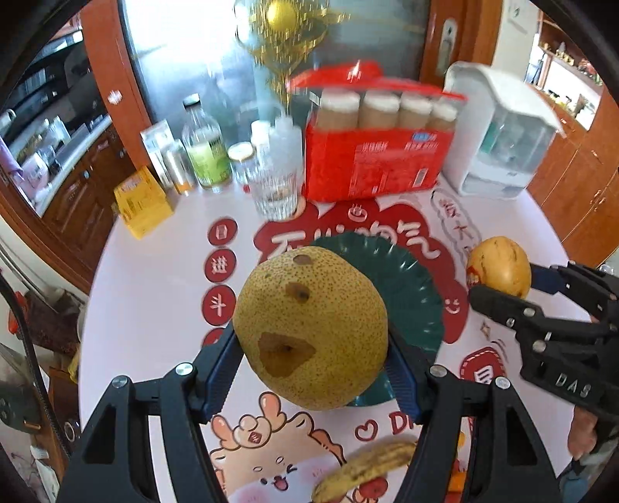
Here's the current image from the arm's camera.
Q: The spot at pixel (505, 340) is how far from the camera? Roughly is fine.
A: Around 276 mm.
Q: How far from the camera would you say the spot at pixel (358, 145) is? Roughly is fine.
A: Around 311 mm.
Q: Am I right that the spot at pixel (373, 197) is closer to the camera than the spot at pixel (296, 291), or not? Yes or no?
A: No.
